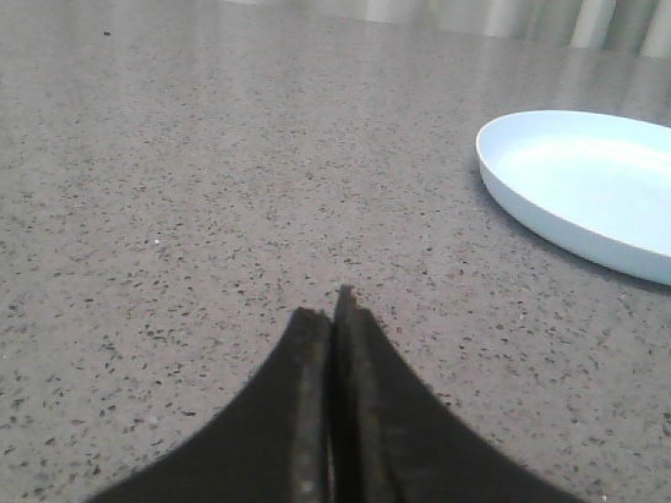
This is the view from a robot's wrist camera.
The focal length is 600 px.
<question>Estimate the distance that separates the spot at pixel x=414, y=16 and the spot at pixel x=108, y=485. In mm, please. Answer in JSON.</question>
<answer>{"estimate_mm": 660}</answer>
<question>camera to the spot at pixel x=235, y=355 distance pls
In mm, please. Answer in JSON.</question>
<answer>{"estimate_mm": 204}</answer>
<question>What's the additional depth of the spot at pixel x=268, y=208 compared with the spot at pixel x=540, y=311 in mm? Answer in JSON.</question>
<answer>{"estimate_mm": 46}</answer>
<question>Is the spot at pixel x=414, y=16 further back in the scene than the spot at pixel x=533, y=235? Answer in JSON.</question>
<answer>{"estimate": true}</answer>
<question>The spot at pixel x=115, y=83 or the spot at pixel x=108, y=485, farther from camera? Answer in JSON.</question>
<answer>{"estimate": "spot at pixel x=115, y=83"}</answer>
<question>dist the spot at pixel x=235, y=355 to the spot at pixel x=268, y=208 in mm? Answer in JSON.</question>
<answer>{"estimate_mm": 101}</answer>
